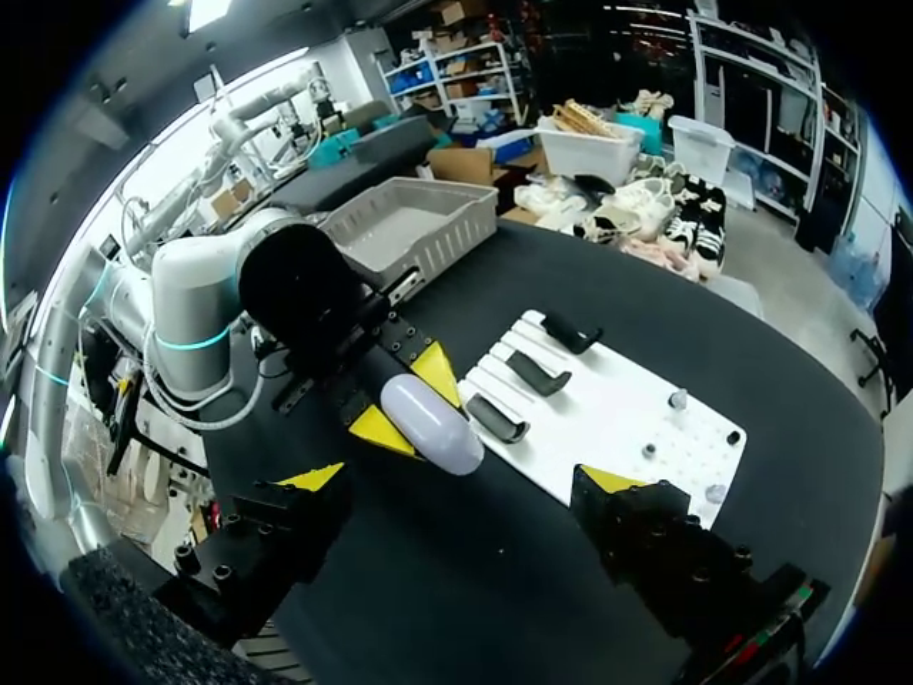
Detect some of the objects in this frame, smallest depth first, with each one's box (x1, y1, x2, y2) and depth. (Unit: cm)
1. white pegboard: [459, 311, 748, 528]; 25.8 cm
2. black curved handle: [465, 394, 531, 444]; 27.3 cm
3. black curved handle: [506, 351, 572, 397]; 28.8 cm
4. black curved handle: [542, 313, 603, 355]; 29.2 cm
5. gray plastic crate: [322, 178, 498, 297]; 61.1 cm
6. black sneaker: [658, 204, 700, 258]; 63.6 cm
7. white plastic bin: [536, 117, 643, 186]; 94.8 cm
8. cardboard box: [428, 147, 494, 187]; 136.8 cm

